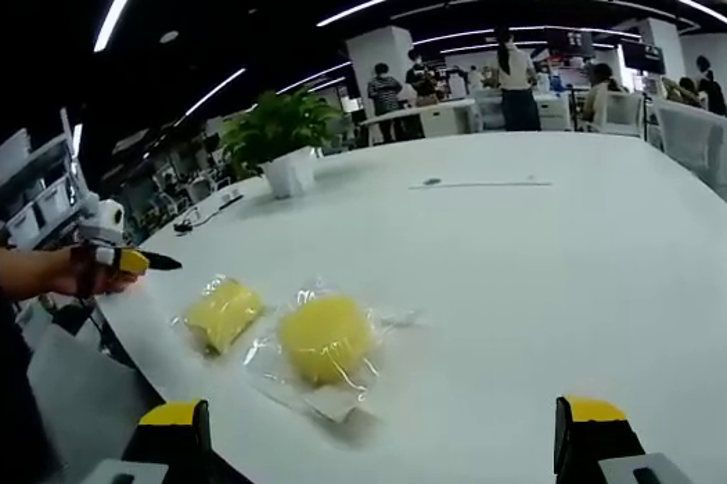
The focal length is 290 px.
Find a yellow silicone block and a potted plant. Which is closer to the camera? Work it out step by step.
Yellow silicone block: pixel (327, 335), depth ≈ 23.6 cm
Potted plant: pixel (272, 138), depth ≈ 69.8 cm
Compare the depths: 23.6 < 69.8
Answer: yellow silicone block
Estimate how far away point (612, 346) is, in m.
0.184
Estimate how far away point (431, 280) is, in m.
0.326
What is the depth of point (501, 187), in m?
0.499
